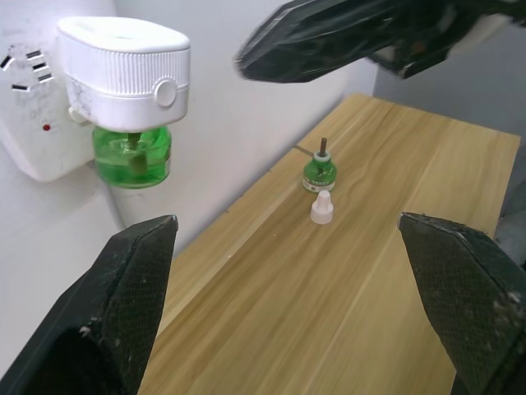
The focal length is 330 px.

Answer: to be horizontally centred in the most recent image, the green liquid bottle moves right.
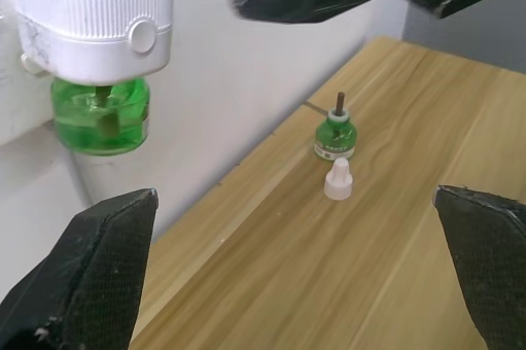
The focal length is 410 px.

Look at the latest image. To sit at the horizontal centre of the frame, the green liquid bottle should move right.
